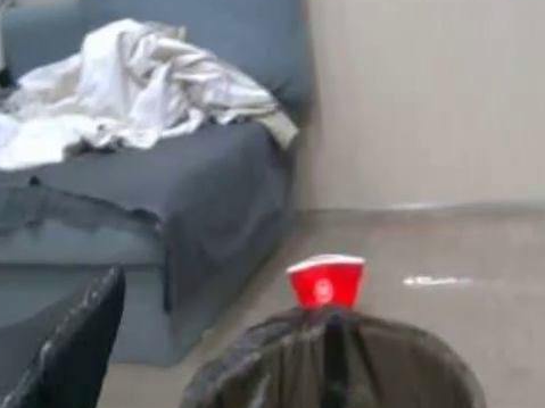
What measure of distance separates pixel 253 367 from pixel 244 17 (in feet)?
3.550

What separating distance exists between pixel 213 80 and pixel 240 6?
0.195 metres

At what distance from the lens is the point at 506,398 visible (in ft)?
2.765

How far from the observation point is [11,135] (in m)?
1.332

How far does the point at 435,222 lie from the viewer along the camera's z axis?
4.916 ft

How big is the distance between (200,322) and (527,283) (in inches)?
26.92

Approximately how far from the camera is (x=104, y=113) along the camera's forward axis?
1.330 meters

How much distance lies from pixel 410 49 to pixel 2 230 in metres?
1.054

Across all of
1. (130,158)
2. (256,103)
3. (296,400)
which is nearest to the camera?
(296,400)

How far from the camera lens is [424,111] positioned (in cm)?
155.6

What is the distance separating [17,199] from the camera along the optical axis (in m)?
1.078

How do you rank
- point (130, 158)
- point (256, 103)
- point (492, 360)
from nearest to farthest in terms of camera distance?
point (492, 360) < point (130, 158) < point (256, 103)

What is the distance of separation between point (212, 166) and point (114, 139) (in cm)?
26.4

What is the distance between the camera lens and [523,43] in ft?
4.768

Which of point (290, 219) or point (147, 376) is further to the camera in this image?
point (290, 219)

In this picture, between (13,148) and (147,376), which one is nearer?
(147,376)

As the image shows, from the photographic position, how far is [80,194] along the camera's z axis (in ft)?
3.351

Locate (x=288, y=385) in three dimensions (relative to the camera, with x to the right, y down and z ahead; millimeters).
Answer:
(15, 134, 535)

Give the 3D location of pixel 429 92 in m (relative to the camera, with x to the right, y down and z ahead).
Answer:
(0.425, -0.223, 1.543)

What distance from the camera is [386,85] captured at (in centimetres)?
157.1

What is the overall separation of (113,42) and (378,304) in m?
0.753

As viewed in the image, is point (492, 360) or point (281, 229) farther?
point (281, 229)

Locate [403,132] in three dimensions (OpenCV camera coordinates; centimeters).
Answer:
(36.5, -14.6, 158.4)
